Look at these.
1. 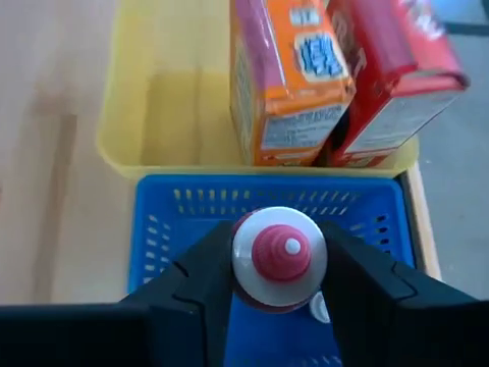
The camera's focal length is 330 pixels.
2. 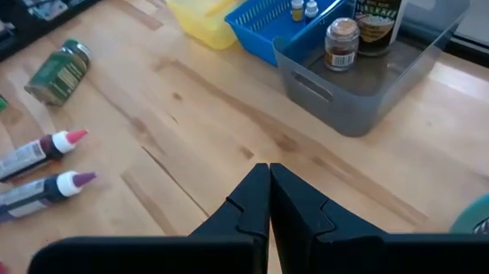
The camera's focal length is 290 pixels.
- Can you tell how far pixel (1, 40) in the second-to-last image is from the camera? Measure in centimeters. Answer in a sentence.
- From the lens, pixel (1, 40) in the second-to-last image is about 27.6 cm away.
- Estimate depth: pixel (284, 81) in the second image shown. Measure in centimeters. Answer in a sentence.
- Relative to the camera, pixel (284, 81) in the second image shown sits at a depth of 35.0 cm.
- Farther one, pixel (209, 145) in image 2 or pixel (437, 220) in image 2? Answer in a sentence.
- Between pixel (209, 145) in image 2 and pixel (437, 220) in image 2, the more distant from the lens is pixel (209, 145) in image 2.
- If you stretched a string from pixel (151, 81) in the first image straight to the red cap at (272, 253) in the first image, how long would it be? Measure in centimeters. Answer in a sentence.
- The real-world distance between pixel (151, 81) in the first image and the red cap at (272, 253) in the first image is approximately 22.8 cm.
